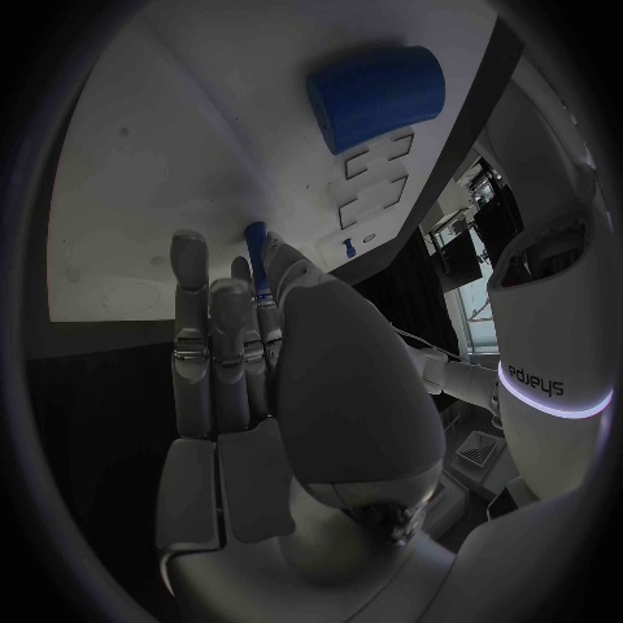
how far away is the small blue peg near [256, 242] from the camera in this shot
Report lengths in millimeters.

115

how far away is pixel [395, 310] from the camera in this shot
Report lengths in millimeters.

1334

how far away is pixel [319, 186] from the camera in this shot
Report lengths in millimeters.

128

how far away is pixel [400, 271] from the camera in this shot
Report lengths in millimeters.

1318

